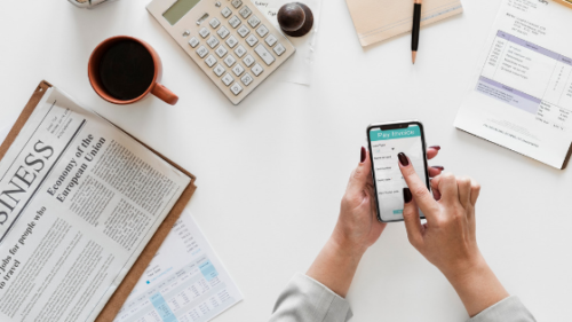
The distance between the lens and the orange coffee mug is 67.5 cm.
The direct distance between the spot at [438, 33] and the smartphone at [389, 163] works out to 19.1 cm.
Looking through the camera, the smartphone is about 67.1 cm away.
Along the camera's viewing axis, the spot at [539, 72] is 70.8 cm out.
